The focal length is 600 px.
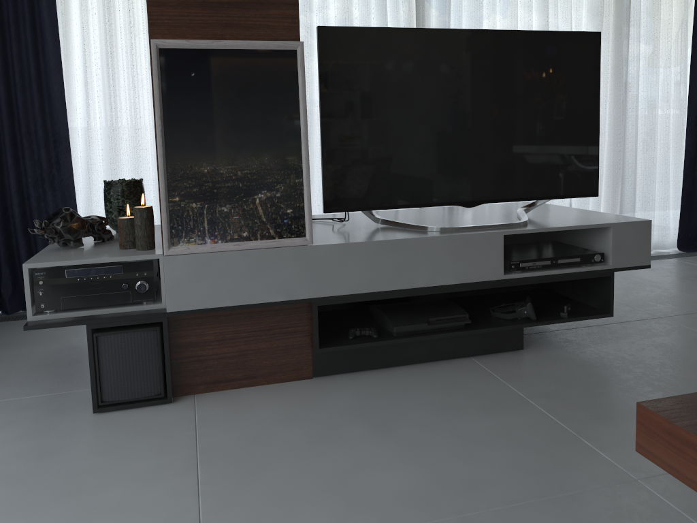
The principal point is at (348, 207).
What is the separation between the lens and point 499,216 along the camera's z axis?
8.86ft

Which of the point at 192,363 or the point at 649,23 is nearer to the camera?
the point at 192,363

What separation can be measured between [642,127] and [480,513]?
11.8 feet

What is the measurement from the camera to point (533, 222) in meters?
2.50

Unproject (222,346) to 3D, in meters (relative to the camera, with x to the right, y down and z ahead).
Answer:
(-0.44, 0.48, 2.11)

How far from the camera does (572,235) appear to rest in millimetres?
2672

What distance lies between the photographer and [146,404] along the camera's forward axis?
2001mm

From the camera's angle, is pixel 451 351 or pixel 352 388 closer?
pixel 352 388

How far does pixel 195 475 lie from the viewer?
5.18 ft

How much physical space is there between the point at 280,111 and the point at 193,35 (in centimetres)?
37

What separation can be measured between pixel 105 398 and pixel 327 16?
8.14ft

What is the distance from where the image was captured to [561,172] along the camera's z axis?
101 inches

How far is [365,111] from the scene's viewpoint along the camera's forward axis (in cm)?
231

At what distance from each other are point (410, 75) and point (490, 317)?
1.02 meters

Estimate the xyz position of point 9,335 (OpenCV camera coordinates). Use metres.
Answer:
(-1.60, 0.60, 2.84)

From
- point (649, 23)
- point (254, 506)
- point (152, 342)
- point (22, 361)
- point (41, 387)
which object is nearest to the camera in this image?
point (254, 506)

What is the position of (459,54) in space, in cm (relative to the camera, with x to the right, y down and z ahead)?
(44, -61, 239)

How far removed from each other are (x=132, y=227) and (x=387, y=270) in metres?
0.92

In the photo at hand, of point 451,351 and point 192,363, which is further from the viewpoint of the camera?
point 451,351

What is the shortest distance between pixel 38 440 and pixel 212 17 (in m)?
1.42

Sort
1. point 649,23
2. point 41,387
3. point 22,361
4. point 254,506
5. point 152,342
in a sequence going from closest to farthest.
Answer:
point 254,506, point 152,342, point 41,387, point 22,361, point 649,23

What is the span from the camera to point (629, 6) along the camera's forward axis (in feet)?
13.3

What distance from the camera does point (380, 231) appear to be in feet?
7.81
